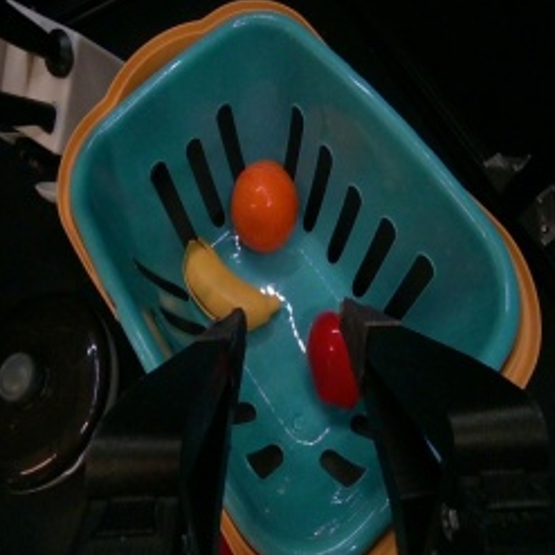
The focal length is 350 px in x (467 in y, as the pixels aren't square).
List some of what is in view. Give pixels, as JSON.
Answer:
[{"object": "basket", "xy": [437, 216]}]

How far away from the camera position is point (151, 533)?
0.217 feet

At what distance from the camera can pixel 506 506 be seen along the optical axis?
6.7 centimetres

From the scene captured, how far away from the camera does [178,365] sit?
0.097 m

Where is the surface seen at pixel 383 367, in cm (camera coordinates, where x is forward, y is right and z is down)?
(10.4, 3.1, 2.0)

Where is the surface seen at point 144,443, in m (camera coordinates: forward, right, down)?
(0.071, -0.027, 0.025)

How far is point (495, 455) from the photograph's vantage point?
0.071 meters

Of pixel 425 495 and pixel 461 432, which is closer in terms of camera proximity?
pixel 461 432

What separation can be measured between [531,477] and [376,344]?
0.150 feet

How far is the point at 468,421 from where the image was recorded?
72mm

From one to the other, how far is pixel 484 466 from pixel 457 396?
1.1cm

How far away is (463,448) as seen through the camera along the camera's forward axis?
0.070m

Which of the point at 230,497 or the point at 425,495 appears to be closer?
the point at 425,495

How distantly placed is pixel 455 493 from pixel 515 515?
1.0cm

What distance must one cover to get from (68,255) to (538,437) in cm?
42.5

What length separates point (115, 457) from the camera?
70 mm

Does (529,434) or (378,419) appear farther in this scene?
(378,419)

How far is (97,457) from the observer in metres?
0.070
